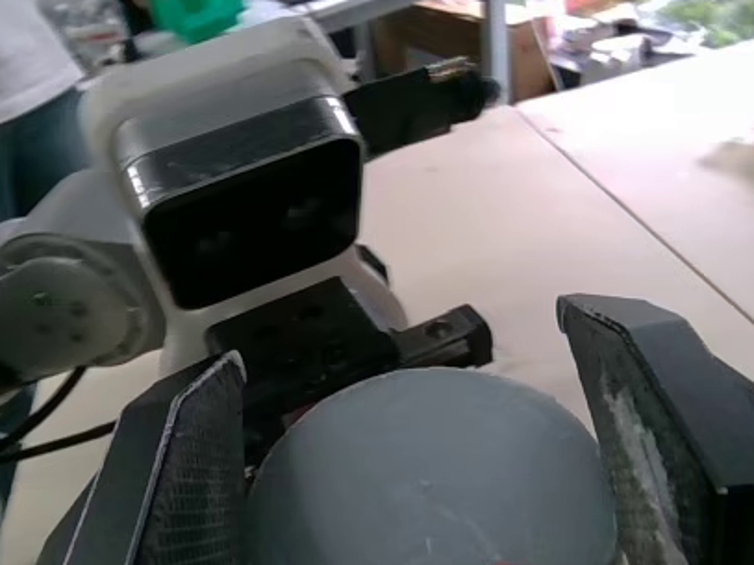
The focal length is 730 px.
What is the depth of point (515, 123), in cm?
65.3
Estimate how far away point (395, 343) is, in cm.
16.6
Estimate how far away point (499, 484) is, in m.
0.096
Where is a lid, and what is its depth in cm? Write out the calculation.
Location: (434, 504)
Opposite edges: (249, 564), (609, 496)
Size in pixels = √((609 - 249)² + (564 - 496)²) = 366 px
True size ≈ 4.6 cm
Depth = focal length · true size / size in pixels = 730 · 4.6 / 366 = 9.2 cm
